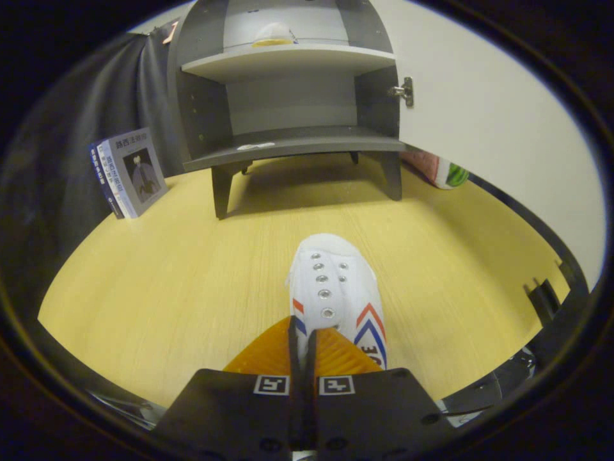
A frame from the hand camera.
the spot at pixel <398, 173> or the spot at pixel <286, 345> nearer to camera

spot at pixel <286, 345>

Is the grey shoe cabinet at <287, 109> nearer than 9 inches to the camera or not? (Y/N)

N

